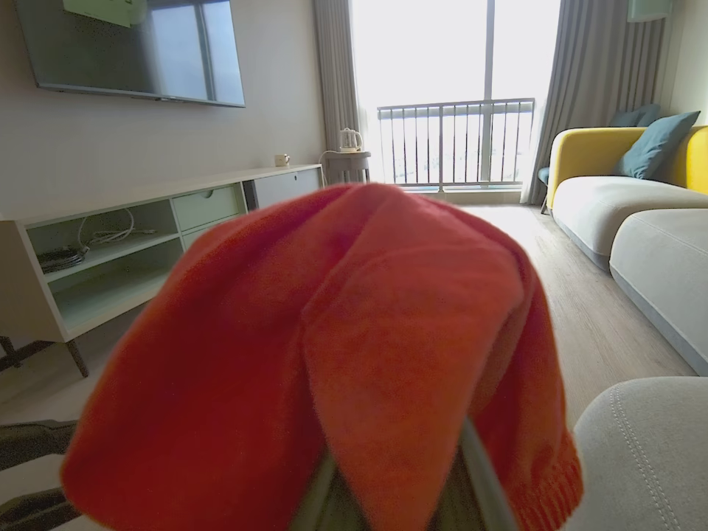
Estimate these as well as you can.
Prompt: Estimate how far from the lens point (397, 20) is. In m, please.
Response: Close to 3.459 m.

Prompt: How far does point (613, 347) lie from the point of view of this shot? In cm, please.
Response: Around 103.2 cm.

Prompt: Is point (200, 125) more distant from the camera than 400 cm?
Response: no

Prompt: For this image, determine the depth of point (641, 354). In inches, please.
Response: Roughly 38.7 in.

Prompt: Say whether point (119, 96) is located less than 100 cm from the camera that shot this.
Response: no

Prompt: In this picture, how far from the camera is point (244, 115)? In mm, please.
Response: Looks like 2527 mm.

